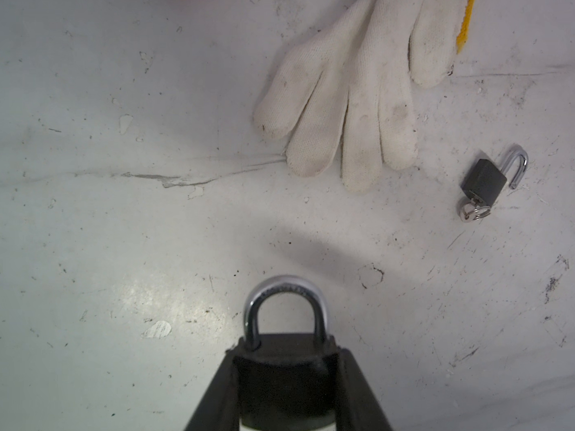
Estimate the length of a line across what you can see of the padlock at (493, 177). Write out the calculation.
Physical size ≈ 7.5 cm
Edge pixels: (459, 210), (523, 149)
Apparent size = √((523 - 459)² + (210 - 149)²) = 88 px
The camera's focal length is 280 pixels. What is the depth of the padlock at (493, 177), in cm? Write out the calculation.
Distance from the camera = focal length · physical size / apparent size = 280 · 7.5 / 88 = 23.9 cm
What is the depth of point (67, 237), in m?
0.168
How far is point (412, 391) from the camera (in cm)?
26.1
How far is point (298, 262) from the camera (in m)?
0.209
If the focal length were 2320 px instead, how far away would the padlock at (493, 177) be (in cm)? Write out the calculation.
Distance from the camera = focal length · physical size / apparent size = 2320 · 7.5 / 88 = 197.7 cm
